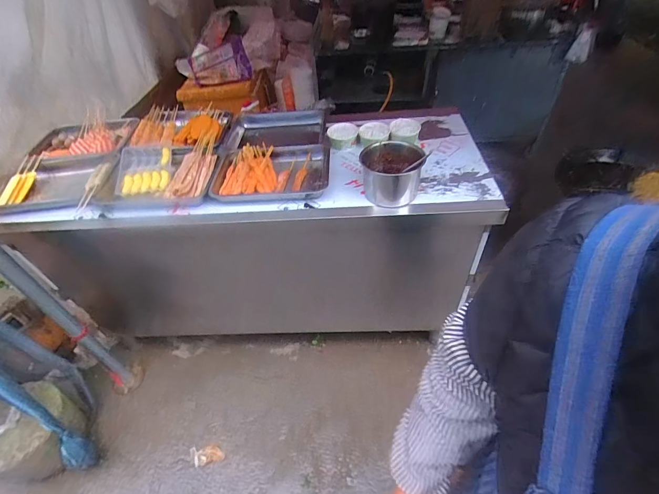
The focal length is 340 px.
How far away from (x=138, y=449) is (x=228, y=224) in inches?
40.76

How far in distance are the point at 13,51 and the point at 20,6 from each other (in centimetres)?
20.1

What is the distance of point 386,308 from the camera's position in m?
1.367

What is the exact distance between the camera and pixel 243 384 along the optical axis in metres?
1.476

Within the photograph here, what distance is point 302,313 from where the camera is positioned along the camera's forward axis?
1396 millimetres

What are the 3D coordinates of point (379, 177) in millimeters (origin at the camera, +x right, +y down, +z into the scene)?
(130, -180, 896)

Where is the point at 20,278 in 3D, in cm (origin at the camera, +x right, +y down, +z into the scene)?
(-94.3, 9.5, 104.7)

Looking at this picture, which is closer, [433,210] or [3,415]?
[433,210]

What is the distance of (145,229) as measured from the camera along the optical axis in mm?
1038

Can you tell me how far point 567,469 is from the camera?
20.1 centimetres

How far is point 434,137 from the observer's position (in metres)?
1.291

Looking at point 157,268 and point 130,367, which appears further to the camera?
point 130,367

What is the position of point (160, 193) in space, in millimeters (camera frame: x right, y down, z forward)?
(-546, -172, 1106)

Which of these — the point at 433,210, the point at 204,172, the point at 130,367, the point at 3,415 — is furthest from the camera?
the point at 130,367

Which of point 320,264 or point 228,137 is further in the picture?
point 228,137

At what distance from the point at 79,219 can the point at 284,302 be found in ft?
2.393

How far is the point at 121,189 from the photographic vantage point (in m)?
1.122

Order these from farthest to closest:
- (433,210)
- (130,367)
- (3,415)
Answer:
1. (130,367)
2. (3,415)
3. (433,210)

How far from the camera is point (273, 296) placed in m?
1.317

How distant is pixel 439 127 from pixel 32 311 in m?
1.689

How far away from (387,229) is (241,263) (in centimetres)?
50.9

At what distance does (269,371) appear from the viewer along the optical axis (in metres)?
1.518

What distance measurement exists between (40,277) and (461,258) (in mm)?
1457
